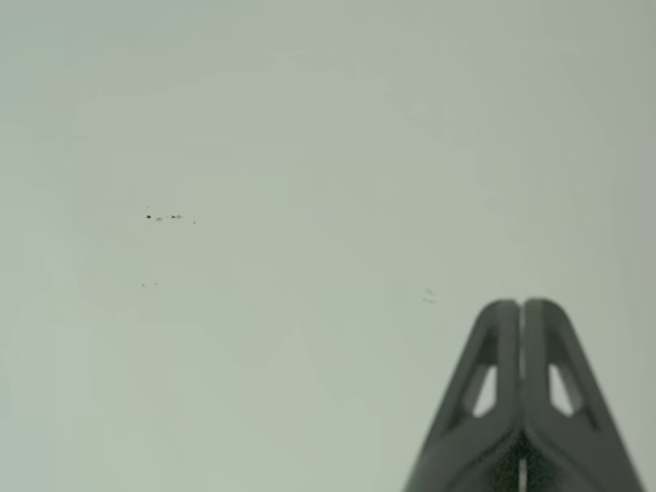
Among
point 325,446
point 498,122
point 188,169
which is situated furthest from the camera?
point 325,446

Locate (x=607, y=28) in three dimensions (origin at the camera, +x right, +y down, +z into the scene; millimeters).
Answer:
(220, -176, 551)

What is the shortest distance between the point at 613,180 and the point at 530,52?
13.8 cm

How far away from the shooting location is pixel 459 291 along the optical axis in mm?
718

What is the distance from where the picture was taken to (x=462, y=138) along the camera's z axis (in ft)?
2.07

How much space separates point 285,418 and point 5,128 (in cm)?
40.4

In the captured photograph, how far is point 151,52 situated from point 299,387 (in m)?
0.38

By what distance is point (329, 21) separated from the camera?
0.61 m

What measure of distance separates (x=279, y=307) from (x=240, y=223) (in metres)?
0.10

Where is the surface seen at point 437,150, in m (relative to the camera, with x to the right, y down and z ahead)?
(0.096, -0.086, 0.644)

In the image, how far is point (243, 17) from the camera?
0.63m

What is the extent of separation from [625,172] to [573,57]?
0.12 metres

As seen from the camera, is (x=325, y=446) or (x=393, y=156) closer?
(x=393, y=156)

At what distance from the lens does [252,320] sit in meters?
0.80

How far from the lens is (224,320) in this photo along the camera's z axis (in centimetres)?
80.6

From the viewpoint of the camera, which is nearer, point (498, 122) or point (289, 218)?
point (498, 122)

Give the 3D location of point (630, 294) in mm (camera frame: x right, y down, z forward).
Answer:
(295, 46, 672)

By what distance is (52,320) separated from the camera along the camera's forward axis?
855mm

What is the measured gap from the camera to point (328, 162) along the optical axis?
2.225ft

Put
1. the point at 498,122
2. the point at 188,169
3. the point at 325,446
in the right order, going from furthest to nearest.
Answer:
the point at 325,446, the point at 188,169, the point at 498,122

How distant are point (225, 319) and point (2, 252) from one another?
22.7 cm

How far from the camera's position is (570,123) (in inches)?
23.60

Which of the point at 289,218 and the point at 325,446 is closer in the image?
the point at 289,218
